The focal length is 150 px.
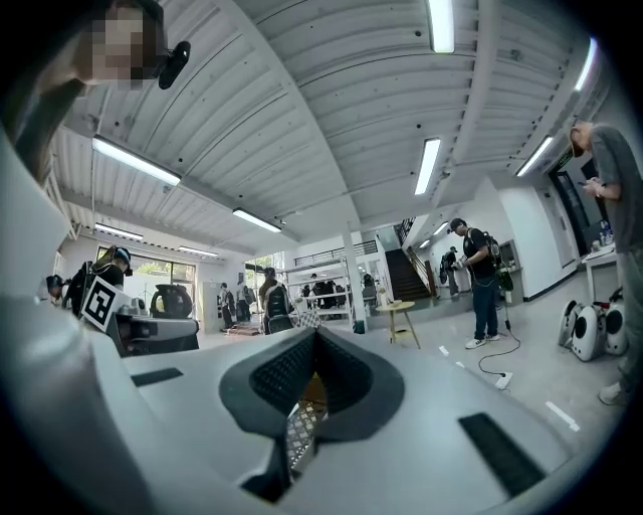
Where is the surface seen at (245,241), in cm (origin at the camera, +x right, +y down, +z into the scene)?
(-221.9, -37.5, 428.6)

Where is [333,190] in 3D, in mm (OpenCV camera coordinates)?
(249, -1175, 2665)

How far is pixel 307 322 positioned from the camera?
238.2cm

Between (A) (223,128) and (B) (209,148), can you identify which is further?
(B) (209,148)

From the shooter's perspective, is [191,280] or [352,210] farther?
[191,280]

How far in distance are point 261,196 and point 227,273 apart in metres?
3.588

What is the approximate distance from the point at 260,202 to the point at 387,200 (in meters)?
2.696

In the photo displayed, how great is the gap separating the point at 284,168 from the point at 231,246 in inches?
127.27

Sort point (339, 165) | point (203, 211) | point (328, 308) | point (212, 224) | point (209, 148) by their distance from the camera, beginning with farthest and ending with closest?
point (328, 308)
point (212, 224)
point (203, 211)
point (339, 165)
point (209, 148)

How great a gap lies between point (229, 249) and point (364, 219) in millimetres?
3950

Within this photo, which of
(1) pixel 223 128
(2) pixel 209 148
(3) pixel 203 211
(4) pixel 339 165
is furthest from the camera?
(3) pixel 203 211

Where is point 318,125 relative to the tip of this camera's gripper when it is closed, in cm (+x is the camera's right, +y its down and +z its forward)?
(0.1, -155.6, 134.6)

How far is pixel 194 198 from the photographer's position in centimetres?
218.5

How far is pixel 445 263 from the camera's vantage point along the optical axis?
141.75 inches

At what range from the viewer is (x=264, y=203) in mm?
2777

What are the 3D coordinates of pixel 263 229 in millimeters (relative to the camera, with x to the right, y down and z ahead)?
(-1433, -631, 3738)

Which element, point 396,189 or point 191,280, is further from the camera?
point 191,280

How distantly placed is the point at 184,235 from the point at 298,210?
3056 mm

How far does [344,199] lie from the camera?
2955 millimetres

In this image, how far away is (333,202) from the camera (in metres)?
3.063

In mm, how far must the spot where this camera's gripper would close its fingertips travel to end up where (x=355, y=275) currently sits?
3770

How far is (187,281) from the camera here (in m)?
4.270

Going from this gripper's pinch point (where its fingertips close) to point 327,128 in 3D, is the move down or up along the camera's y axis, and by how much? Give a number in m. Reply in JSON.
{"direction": "up", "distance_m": 1.555}

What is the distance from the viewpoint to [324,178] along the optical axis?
2.337 metres

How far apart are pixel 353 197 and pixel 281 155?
1678 mm

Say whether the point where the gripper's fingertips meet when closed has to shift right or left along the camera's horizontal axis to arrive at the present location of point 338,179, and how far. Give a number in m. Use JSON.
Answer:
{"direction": "right", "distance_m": 0.292}

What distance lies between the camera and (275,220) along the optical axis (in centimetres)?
345.3
